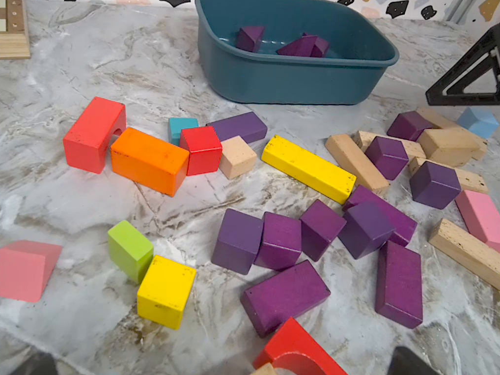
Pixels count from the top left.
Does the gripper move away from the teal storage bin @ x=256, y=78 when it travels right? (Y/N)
N.
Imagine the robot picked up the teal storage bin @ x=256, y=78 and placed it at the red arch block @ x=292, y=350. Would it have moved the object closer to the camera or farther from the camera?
closer
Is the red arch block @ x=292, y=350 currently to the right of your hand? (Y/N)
Y.
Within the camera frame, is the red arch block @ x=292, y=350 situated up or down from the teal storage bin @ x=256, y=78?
down
